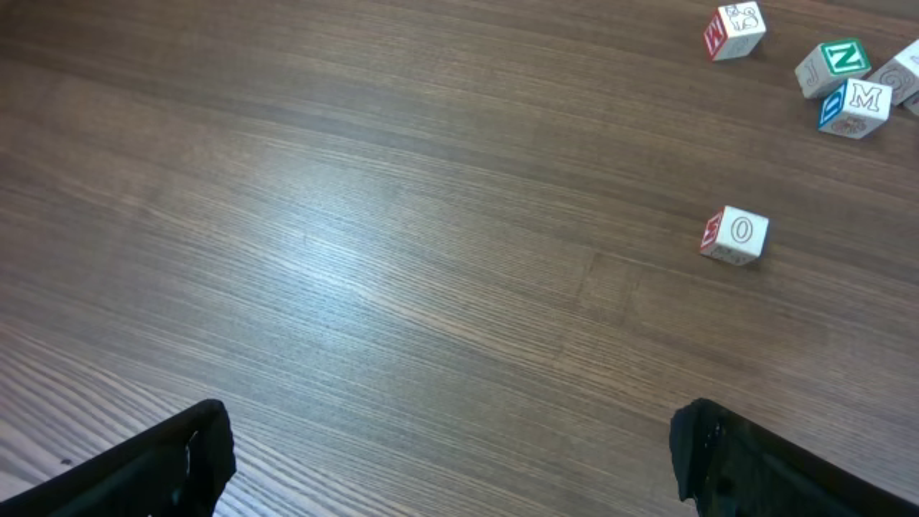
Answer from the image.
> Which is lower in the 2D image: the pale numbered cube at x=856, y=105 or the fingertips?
In the 2D image, the fingertips appear lower than the pale numbered cube at x=856, y=105.
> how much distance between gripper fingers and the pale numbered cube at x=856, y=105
Looks like 43cm.
